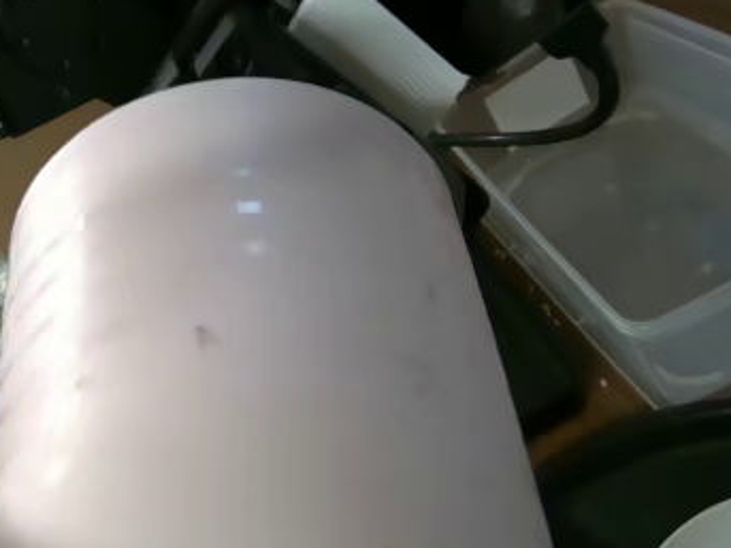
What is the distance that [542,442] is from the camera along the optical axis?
50.0 cm

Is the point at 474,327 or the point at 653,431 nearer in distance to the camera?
the point at 474,327

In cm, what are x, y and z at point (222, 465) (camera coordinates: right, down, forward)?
(-1.4, 1.9, 6.7)

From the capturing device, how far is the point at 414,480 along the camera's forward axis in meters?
0.072

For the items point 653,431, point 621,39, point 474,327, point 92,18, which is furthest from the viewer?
point 621,39

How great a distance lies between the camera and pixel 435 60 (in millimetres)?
187

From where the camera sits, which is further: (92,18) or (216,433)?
(92,18)

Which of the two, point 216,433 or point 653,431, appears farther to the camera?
point 653,431

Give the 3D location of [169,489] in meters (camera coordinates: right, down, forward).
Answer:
(-0.019, 0.021, 0.066)

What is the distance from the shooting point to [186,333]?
2.94 inches

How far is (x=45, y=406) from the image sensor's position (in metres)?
0.075

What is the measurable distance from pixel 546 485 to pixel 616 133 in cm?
34.3

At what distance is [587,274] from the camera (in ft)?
1.877

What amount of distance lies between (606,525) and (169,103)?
0.426 meters

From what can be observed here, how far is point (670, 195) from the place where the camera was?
58.8 cm

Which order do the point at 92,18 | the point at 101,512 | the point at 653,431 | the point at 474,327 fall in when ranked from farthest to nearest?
1. the point at 653,431
2. the point at 92,18
3. the point at 474,327
4. the point at 101,512

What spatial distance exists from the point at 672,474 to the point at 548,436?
0.079 metres

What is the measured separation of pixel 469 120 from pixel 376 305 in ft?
1.915

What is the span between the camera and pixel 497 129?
2.147ft

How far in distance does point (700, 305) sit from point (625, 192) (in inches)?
9.34

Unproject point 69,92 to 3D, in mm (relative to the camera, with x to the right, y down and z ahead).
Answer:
(-95, -58, 210)

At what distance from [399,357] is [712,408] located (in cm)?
42.2

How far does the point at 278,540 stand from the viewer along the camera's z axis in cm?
6.4
